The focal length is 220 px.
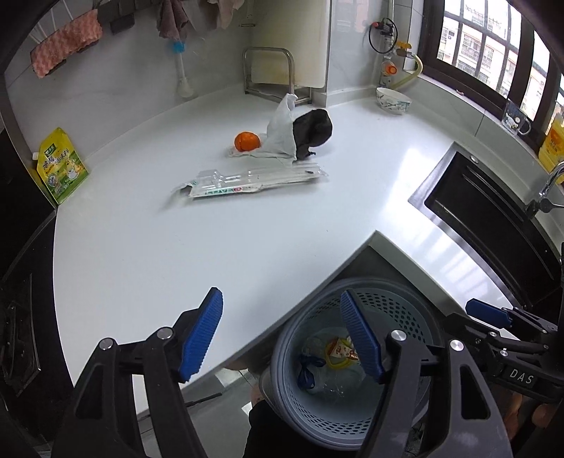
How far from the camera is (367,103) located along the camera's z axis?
21.63 inches

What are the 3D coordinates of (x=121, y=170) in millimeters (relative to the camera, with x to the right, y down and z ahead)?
(-361, -149, 370)

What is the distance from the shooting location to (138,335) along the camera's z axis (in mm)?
189

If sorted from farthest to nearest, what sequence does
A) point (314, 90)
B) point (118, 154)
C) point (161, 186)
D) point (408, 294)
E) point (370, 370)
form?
point (314, 90)
point (118, 154)
point (161, 186)
point (408, 294)
point (370, 370)

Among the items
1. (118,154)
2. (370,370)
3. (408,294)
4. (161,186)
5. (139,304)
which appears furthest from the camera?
(118,154)

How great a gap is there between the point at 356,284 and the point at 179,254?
24.7cm

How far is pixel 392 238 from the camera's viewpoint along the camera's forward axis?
263 millimetres

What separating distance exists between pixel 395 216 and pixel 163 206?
0.353 meters

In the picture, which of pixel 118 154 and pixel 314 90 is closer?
pixel 118 154

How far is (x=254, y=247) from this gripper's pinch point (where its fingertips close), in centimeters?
13.3

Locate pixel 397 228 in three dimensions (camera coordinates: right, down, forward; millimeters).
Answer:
(162, -11, 273)

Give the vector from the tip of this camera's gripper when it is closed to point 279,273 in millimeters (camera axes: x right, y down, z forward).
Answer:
(-2, 6, 108)

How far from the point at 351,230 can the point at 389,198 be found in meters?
0.100

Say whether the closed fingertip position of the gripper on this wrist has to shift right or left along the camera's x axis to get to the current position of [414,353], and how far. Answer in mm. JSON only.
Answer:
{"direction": "right", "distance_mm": 50}

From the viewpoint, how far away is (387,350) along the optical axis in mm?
68

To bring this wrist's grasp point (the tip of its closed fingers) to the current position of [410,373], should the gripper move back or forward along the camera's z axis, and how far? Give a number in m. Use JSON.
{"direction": "back", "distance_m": 0.079}

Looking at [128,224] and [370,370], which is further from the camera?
[128,224]

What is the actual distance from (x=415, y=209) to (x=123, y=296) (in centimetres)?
43.8

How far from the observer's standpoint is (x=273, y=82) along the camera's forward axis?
0.484m

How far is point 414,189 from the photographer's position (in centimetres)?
32.2

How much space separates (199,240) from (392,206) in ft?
0.921

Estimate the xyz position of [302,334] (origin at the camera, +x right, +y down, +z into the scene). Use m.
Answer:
(0.040, 0.187, 0.382)

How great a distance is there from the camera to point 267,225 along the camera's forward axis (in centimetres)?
27.7

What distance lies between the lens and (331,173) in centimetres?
33.7

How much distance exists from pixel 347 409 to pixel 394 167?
1.571 feet

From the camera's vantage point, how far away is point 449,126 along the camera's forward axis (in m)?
0.479
